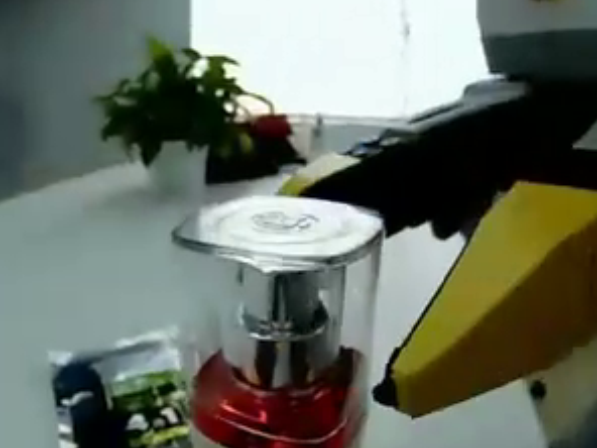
Quick one: depth of the spot at pixel (319,225)? No need to be exact. Reply in plain English.
About 0.09 m from the camera.
Depth of the spot at pixel (432,79) minus depth of the spot at pixel (162,434)? No need to be exact. Reply in plain English.
Depth difference is 1.89 m.
Report the depth value at the spot at pixel (81,291). No need to be exact. Reply in plain English.
Looks like 0.44 m.
Please compute the straight-line distance between the spot at pixel (142,17) and the spot at pixel (432,79). No need to be exact. Reply in plain English.
Somewhere around 1.64 m.
For the log: distance between the spot at pixel (299,17) and the spot at pixel (81,291)? No need to be exact. Reply in plain English.
approx 2.09 m
Does the gap between the lens and the spot at pixel (299,17) exceed 2.7 m? (Y/N)
N
How far is the spot at pixel (142,17) from where the picture was taken? No need to be exact. Reply in plain English.
Maybe 2.17 m.
